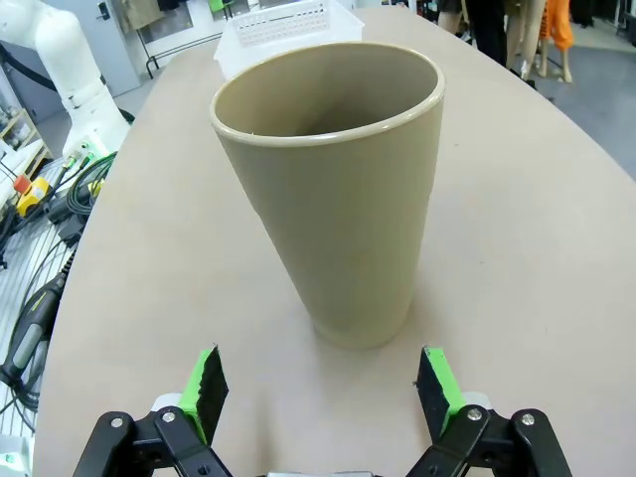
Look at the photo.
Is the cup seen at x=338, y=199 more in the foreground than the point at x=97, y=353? yes
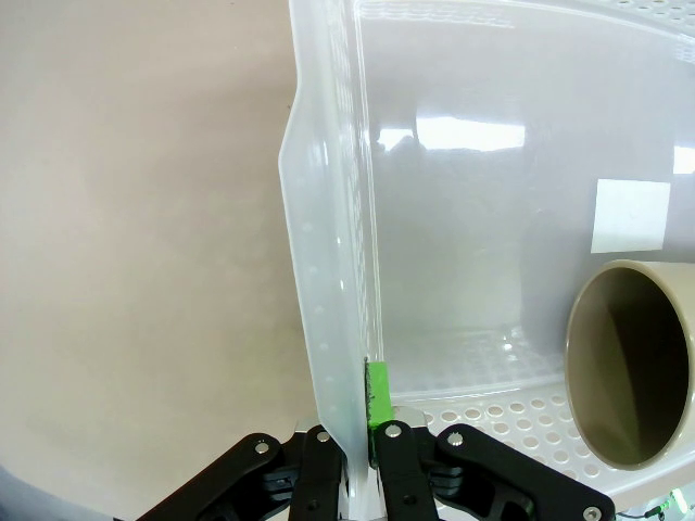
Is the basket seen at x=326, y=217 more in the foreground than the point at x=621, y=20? yes
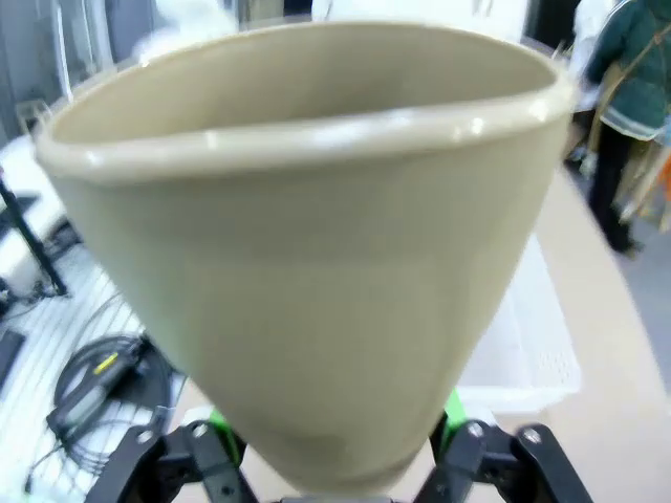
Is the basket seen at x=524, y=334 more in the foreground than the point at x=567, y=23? yes
